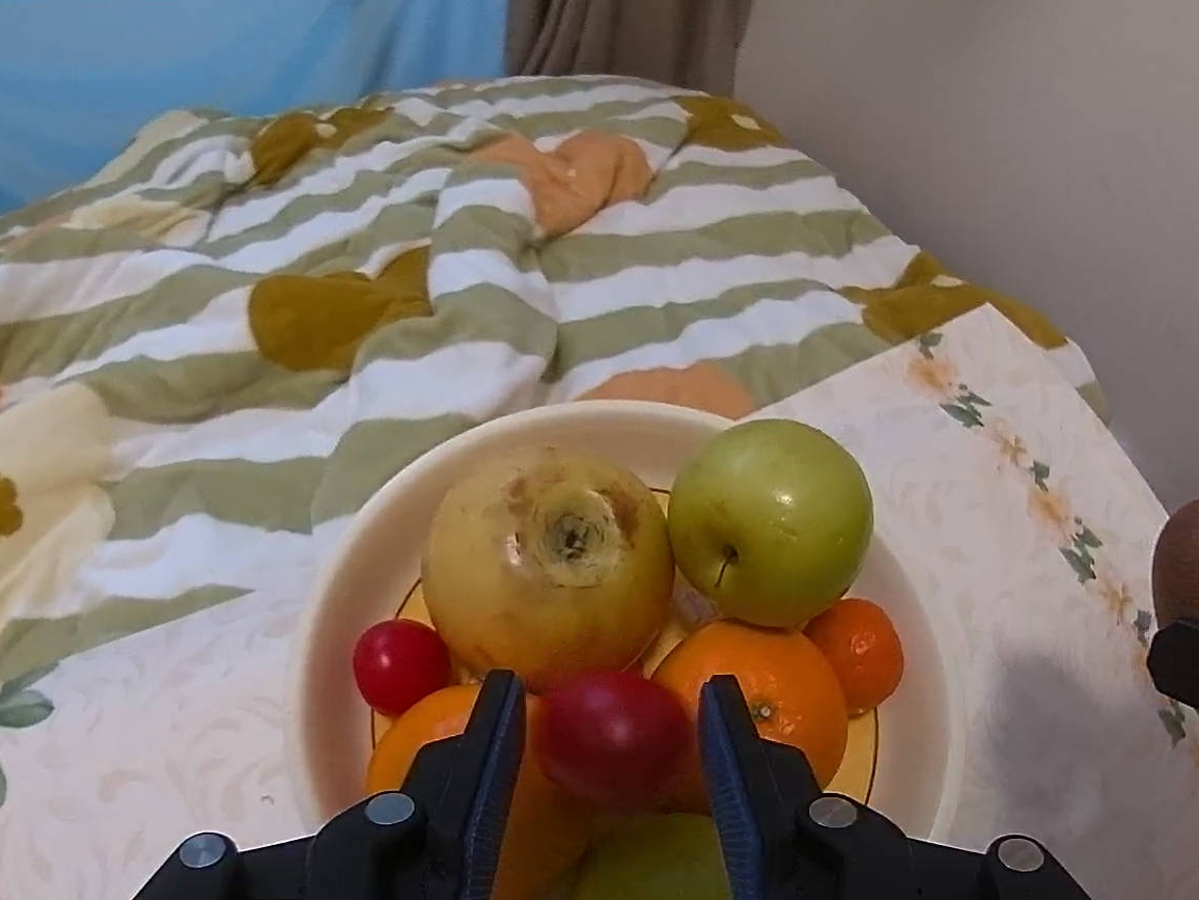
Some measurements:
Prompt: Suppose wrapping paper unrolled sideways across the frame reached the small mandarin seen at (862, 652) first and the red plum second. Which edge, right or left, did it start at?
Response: right

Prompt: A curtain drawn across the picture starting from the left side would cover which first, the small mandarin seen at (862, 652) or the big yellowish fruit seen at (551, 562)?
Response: the big yellowish fruit

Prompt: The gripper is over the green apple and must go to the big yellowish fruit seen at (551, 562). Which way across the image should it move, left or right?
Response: left

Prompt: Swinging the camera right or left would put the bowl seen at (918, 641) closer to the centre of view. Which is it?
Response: right

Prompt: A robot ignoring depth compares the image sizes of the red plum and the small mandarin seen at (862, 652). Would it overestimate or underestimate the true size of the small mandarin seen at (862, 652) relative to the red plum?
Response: underestimate

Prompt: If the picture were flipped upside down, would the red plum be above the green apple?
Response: yes

